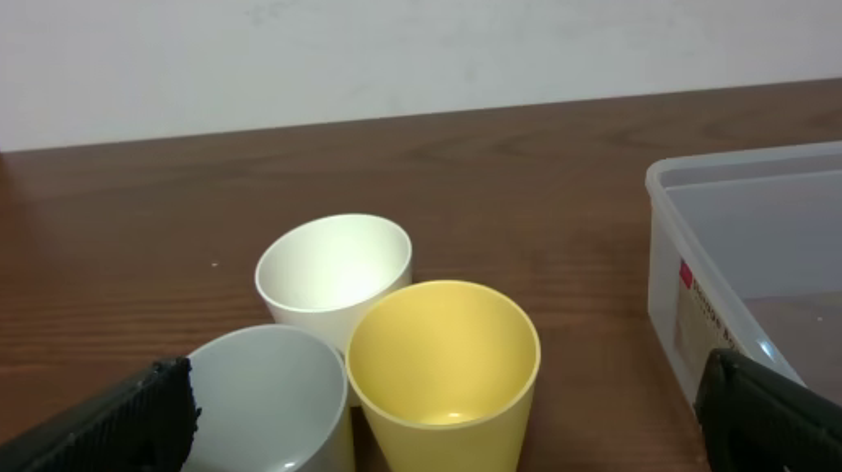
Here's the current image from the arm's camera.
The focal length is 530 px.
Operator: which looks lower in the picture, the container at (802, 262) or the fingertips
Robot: The fingertips are lower in the picture.
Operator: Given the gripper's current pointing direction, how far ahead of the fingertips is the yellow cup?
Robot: About 13 cm.
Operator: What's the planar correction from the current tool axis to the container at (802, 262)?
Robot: The gripper should go 22 cm to the right and 10 cm down.
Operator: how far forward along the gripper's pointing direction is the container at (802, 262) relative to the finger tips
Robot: Around 20 cm forward.
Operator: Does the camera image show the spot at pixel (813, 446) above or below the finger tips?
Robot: The spot at pixel (813, 446) appears below the finger tips in the camera image.
